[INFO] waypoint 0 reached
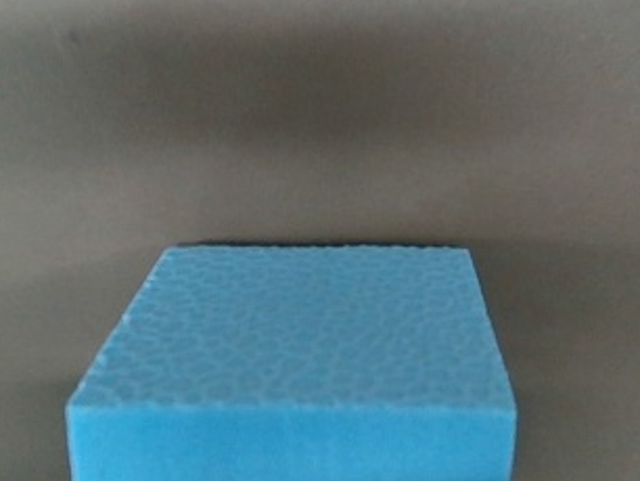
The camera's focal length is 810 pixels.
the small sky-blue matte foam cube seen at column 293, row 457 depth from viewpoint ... 11 centimetres
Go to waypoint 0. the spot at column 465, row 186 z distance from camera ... 16 centimetres
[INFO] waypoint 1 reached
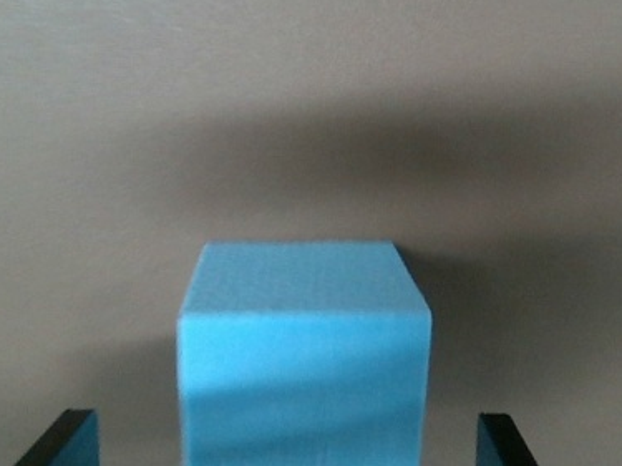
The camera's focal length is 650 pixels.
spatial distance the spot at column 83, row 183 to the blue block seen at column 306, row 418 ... 10 centimetres
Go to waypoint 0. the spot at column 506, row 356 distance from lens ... 17 centimetres
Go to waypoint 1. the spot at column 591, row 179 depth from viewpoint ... 20 centimetres
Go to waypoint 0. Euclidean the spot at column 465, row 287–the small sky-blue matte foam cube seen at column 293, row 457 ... 5 centimetres
